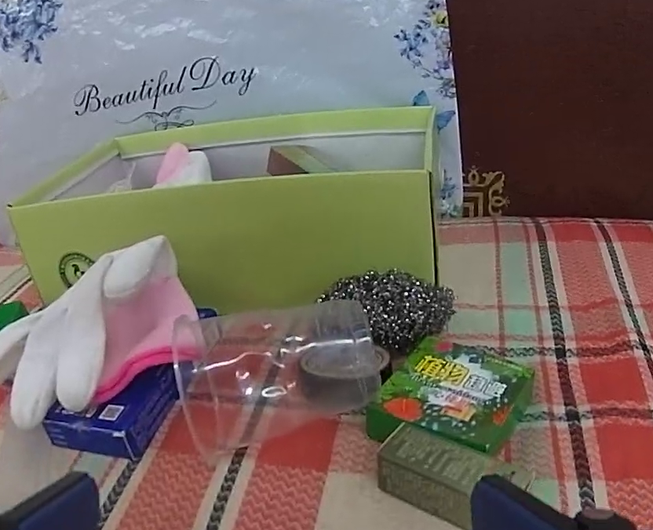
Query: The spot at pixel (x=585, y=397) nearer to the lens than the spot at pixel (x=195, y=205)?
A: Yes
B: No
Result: A
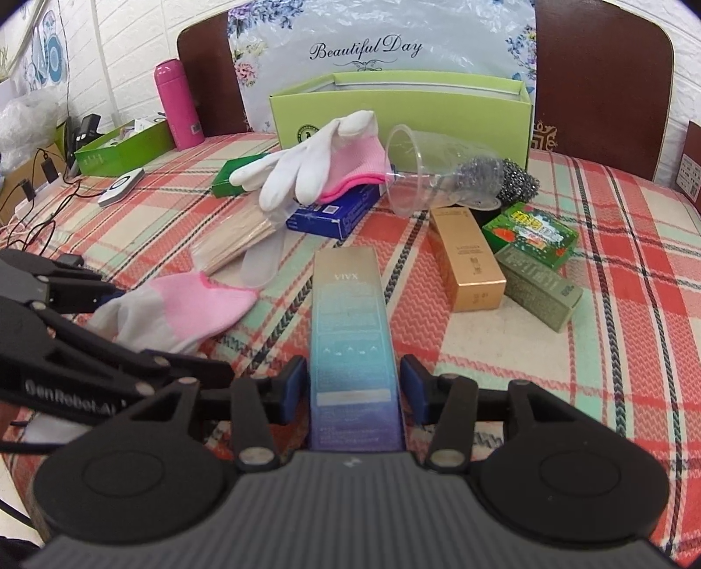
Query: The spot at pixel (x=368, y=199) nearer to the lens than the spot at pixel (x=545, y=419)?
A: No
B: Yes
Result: A
